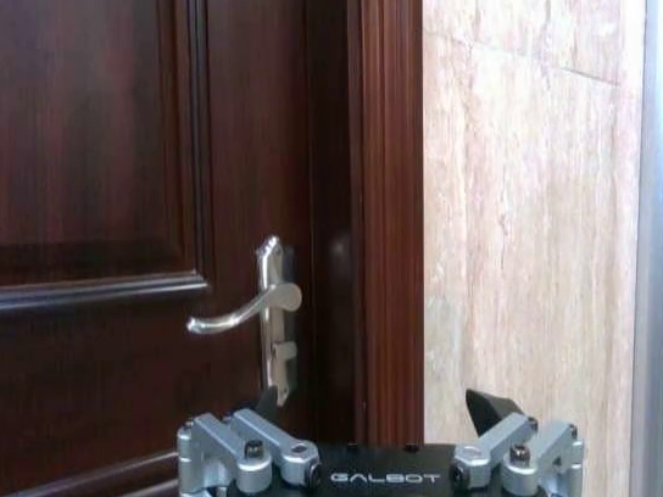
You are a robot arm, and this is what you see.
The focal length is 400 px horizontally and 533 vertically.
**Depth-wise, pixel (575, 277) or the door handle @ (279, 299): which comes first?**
door handle @ (279, 299)

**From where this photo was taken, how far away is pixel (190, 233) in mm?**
422

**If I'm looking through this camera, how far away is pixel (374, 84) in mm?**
393

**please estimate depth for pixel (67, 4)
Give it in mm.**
368

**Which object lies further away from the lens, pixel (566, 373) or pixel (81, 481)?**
pixel (566, 373)

